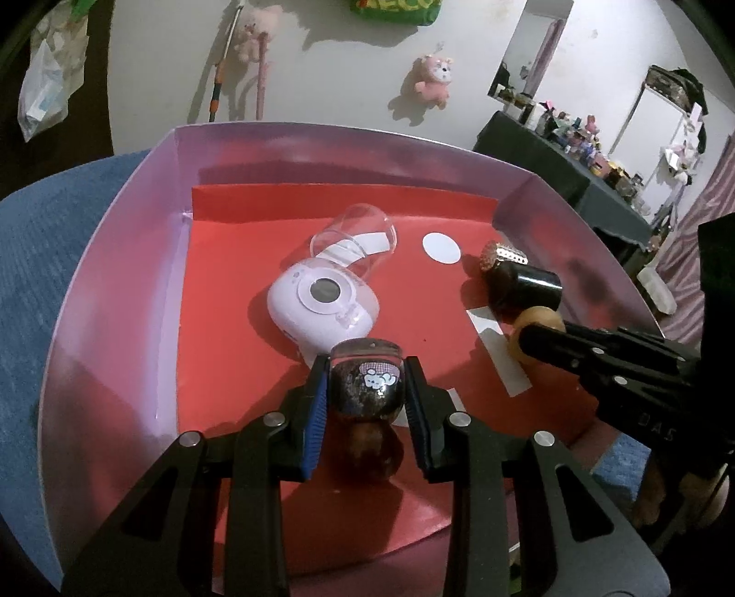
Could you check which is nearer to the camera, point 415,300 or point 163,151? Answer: Point 163,151
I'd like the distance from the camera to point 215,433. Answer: 0.095 m
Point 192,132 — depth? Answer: 0.128 m
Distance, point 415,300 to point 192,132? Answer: 0.175 m
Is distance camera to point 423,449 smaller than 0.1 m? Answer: Yes
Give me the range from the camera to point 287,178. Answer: 0.175 m
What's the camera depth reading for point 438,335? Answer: 0.160 m
